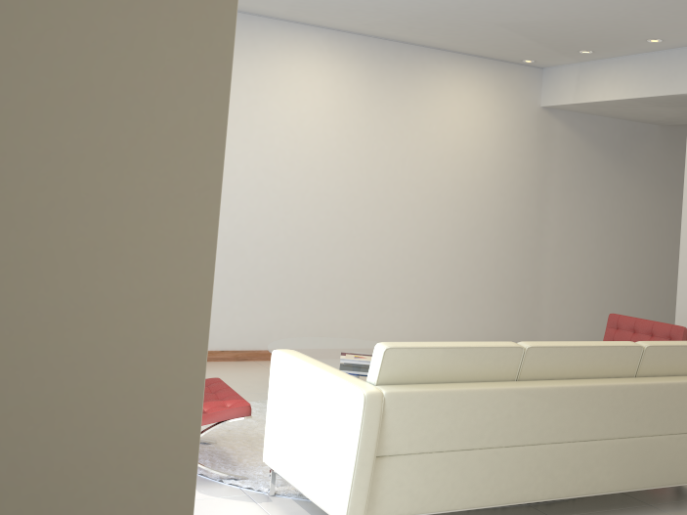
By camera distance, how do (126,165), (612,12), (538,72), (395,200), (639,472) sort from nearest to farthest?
1. (126,165)
2. (639,472)
3. (612,12)
4. (395,200)
5. (538,72)

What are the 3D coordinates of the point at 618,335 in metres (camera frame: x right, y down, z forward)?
(2.15, 0.61, 6.90)

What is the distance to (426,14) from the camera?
726cm

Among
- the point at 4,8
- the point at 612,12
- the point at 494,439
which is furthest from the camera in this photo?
the point at 612,12

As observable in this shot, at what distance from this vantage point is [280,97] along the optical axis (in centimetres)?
801

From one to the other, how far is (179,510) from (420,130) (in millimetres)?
7358

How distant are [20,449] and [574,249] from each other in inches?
351

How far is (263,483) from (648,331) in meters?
3.44

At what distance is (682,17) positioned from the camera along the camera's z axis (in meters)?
6.67

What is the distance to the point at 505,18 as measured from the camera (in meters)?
7.18

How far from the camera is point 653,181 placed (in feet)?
34.1

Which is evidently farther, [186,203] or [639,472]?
[639,472]

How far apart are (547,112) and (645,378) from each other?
5.51 m

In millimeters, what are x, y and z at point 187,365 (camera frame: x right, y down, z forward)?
(-302, 208, 1701)

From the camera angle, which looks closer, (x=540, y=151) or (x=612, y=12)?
(x=612, y=12)

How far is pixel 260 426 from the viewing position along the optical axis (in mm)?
5844

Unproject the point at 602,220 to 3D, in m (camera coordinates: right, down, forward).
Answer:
(3.00, -0.43, 10.05)

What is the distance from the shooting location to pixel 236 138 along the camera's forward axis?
7.84m

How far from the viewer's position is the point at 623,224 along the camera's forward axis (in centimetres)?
1022

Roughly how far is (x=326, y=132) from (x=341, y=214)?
0.81 meters

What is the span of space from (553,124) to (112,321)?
8.59 meters

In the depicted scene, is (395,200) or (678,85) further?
(395,200)

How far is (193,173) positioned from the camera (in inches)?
65.7
